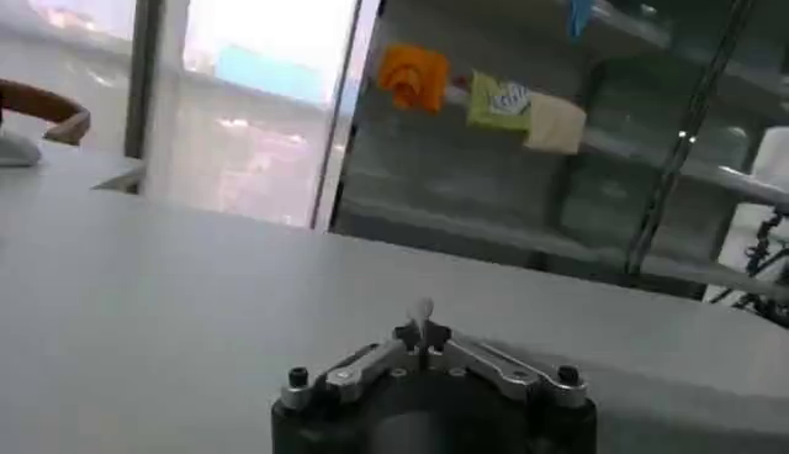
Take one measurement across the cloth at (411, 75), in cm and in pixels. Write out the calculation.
Actual span: about 15.3 cm
Opposite edges: (406, 107), (417, 48)
Span in the image = sqrt((417 - 406)^2 + (107 - 48)^2) = 60 px
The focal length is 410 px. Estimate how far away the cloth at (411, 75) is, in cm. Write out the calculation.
Distance from the camera = focal length * actual span / span in the image = 410 * 15.3 / 60 = 104.5 cm
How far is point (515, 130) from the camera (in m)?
1.152
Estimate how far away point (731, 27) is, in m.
1.134
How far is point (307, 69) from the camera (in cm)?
154.6
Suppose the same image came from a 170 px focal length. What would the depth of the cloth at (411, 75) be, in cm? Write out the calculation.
Distance from the camera = focal length * actual span / span in the image = 170 * 15.3 / 60 = 43.4 cm
